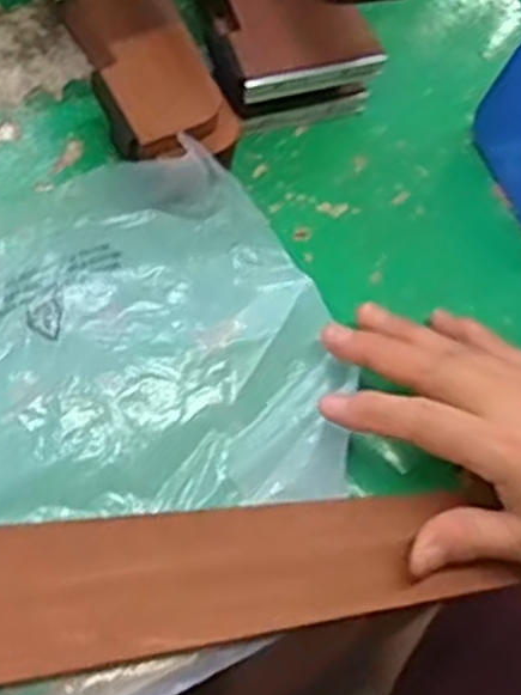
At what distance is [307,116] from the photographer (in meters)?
0.526

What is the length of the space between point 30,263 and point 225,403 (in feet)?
0.401

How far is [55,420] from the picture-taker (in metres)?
0.429

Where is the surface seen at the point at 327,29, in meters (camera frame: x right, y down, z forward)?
(0.037, -0.178, 0.508)

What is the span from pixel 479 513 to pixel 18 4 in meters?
0.387

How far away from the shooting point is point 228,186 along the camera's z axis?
1.571 feet

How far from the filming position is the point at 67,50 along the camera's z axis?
52.9cm

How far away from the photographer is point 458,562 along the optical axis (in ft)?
1.347

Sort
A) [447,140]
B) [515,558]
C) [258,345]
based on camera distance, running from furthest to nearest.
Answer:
[447,140]
[258,345]
[515,558]

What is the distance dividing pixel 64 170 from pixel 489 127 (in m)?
0.238

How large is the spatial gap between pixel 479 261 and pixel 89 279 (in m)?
0.210

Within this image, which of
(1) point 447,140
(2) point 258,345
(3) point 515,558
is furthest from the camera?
(1) point 447,140

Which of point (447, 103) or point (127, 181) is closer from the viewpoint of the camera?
point (127, 181)

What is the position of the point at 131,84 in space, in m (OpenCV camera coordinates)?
(-0.068, -0.138, 0.471)

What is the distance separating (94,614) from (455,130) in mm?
332

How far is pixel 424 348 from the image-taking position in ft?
1.441

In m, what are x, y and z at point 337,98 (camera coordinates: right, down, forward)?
(0.043, -0.141, 0.521)

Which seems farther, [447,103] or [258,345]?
[447,103]

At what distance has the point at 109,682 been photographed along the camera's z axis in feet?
1.298

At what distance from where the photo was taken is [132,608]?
39.9cm

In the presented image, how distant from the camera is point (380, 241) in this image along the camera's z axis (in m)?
0.503

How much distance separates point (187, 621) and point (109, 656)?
0.035 meters
